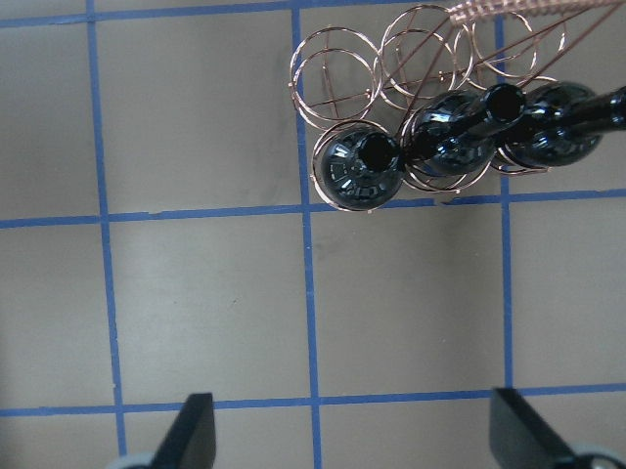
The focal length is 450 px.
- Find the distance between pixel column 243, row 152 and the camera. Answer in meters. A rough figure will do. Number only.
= 0.54
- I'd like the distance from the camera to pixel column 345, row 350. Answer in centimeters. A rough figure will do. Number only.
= 55
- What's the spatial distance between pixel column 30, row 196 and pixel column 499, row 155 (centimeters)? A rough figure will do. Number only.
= 53
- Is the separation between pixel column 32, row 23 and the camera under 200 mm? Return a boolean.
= false
